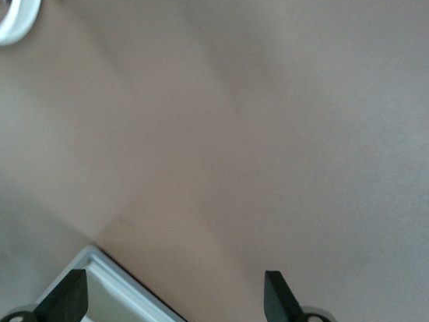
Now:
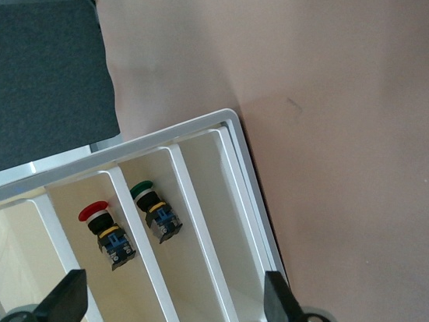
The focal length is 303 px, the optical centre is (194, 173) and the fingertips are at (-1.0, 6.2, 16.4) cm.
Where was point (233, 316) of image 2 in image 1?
out of view
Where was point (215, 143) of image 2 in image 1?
[93, 278]
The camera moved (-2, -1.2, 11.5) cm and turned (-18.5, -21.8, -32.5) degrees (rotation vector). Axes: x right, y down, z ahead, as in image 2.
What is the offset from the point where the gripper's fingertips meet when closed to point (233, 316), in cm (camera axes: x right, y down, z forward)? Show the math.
Same point in image 1: out of view, so can't triangulate
Estimated depth ≈ 34.7 cm
Right of the camera ≈ 4.4 cm
Down from the camera ≈ 16.6 cm
Offset = (right, down, depth) - fingertips = (4.4, 16.6, 34.7) - (-1.0, 6.2, 16.4) = (5.4, 10.4, 18.3) cm
Between the fingers? no
